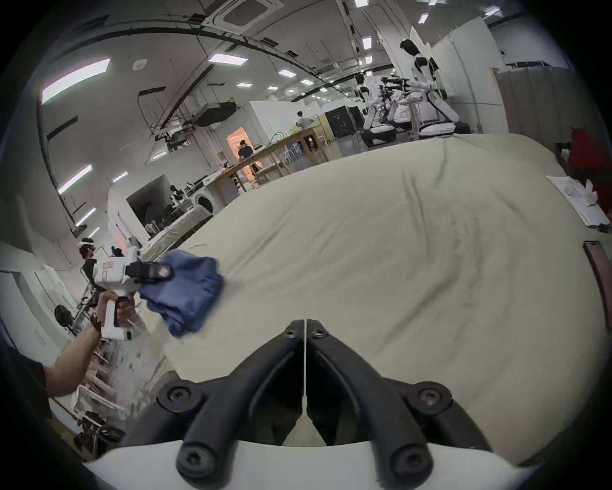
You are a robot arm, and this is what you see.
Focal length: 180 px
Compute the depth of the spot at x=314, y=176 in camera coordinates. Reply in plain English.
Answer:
The distance from the camera to the spot at x=314, y=176 is 33.0 inches.
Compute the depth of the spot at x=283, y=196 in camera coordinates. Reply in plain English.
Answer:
The distance from the camera to the spot at x=283, y=196 is 29.5 inches.
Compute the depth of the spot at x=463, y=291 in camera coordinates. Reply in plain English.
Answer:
The distance from the camera to the spot at x=463, y=291 is 5.8 inches.
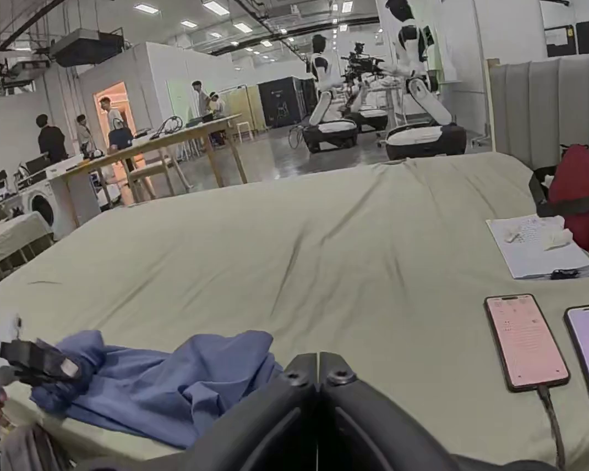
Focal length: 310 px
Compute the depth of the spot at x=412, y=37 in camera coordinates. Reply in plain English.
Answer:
The distance from the camera to the spot at x=412, y=37 is 79.5 inches.
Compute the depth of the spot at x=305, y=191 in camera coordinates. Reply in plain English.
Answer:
The distance from the camera to the spot at x=305, y=191 is 41.3 inches.
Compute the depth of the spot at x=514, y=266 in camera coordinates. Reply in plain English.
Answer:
The distance from the camera to the spot at x=514, y=266 is 16.9 inches.
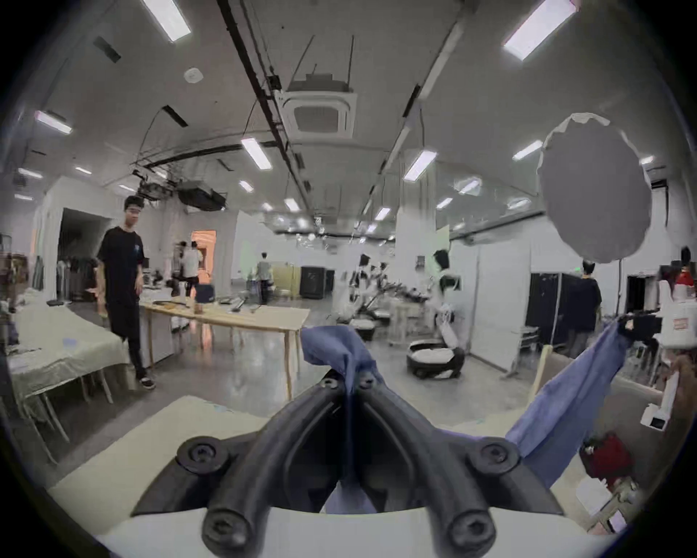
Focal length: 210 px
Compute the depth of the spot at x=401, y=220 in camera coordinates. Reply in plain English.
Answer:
The distance from the camera to the spot at x=401, y=220 is 231.0 inches.
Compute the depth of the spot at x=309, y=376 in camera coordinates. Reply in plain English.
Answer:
The distance from the camera to the spot at x=309, y=376 is 88.3 inches.
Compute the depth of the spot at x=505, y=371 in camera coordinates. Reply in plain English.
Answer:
The distance from the camera to the spot at x=505, y=371 is 83.2 inches.
